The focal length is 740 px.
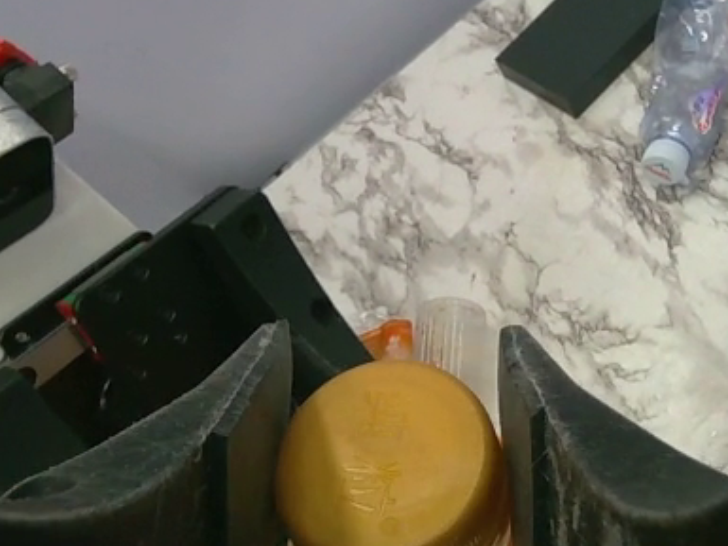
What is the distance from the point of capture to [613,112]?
0.598 meters

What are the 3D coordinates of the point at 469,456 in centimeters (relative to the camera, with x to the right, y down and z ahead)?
(1.7, 3.0, 12.0)

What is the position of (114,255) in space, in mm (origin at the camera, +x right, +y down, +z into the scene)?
(-69, -5, 213)

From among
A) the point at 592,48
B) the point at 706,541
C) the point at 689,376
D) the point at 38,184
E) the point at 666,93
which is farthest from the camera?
the point at 592,48

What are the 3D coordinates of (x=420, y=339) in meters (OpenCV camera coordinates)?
(0.043, 0.049, 0.552)

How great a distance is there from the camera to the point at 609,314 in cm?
51.9

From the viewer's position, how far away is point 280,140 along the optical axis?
81.0 centimetres

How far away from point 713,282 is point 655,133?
116 millimetres

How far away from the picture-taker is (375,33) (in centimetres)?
77.1

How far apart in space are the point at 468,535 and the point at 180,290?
12.5cm

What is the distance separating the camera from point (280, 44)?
73.6cm

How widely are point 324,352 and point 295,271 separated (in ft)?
0.083

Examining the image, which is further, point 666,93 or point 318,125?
point 318,125

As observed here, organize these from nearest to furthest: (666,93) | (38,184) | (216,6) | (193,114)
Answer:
(38,184)
(666,93)
(216,6)
(193,114)

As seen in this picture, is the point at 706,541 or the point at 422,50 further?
the point at 422,50

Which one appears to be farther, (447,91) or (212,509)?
(447,91)

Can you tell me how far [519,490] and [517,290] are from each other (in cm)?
45.9

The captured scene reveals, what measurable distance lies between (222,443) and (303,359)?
0.380 feet

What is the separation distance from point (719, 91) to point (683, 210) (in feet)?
0.318

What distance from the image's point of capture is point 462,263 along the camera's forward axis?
1.990ft

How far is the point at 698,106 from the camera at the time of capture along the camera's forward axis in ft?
1.713

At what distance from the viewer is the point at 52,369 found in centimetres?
19.8

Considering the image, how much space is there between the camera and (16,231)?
19.7cm
